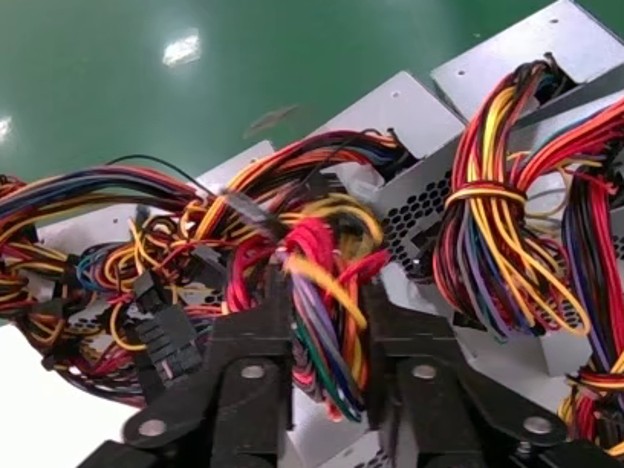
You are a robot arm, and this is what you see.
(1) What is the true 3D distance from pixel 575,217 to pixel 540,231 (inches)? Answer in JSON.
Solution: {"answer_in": 1.0}
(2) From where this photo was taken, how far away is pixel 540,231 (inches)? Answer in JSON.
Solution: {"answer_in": 12.2}
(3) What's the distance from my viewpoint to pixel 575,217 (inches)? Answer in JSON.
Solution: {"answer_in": 11.3}
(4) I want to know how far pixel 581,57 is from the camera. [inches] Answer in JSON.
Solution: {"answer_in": 14.3}
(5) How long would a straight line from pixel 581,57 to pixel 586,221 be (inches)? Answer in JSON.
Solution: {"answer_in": 4.8}
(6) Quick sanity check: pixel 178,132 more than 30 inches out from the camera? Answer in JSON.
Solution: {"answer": true}
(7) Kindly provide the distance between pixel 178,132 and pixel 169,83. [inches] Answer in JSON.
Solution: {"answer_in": 7.7}
